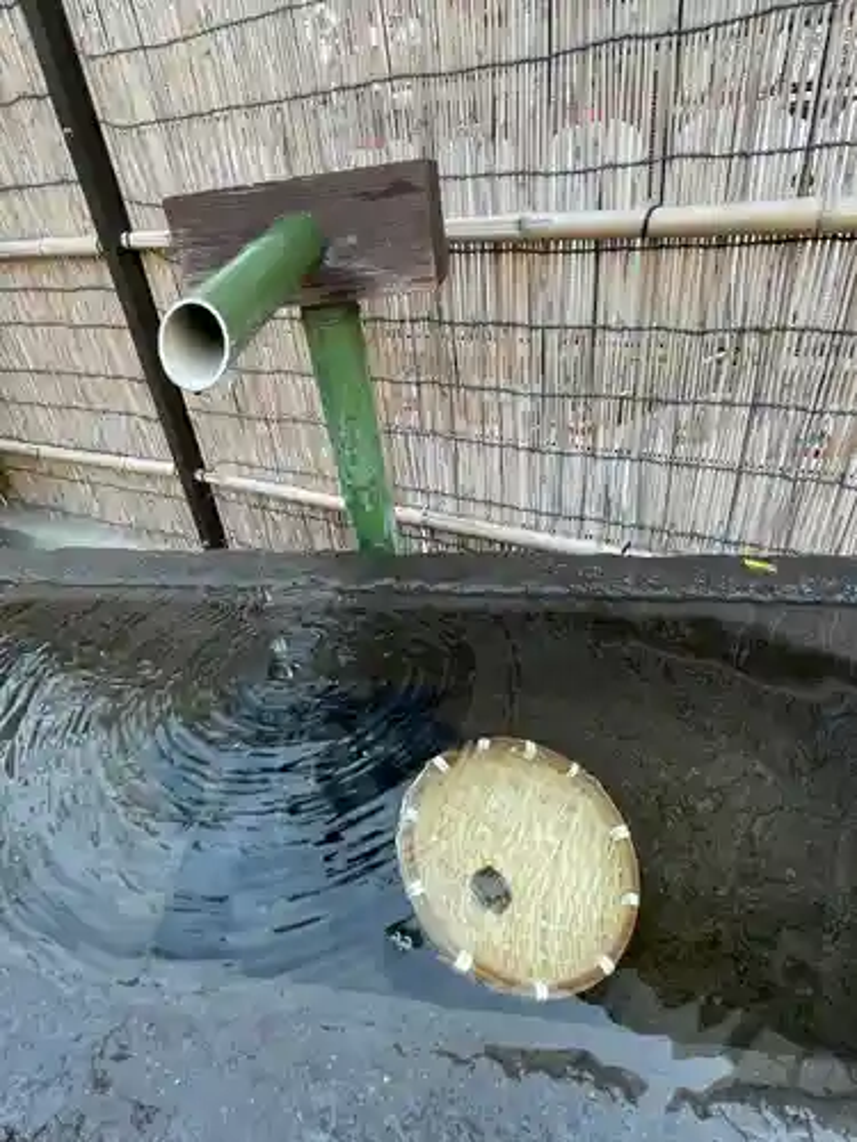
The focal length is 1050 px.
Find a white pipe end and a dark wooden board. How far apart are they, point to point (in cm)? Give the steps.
White pipe end: pixel (193, 346), depth ≈ 81.5 cm
Dark wooden board: pixel (348, 218), depth ≈ 97.3 cm
Gap in the image plane ≈ 18.8 cm
Depth gap = 97.3 - 81.5 = 15.8 cm
Total distance = sqrt(gap in the image plane^2 + depth gap^2) = sqrt(18.8^2 + 15.8^2) = 24.6 cm
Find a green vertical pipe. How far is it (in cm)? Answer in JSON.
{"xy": [353, 421], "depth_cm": 114.7}
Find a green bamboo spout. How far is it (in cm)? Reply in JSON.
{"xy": [236, 302], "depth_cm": 81.4}
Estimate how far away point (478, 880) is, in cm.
97.6
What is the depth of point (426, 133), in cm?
134.9
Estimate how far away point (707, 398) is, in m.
1.383
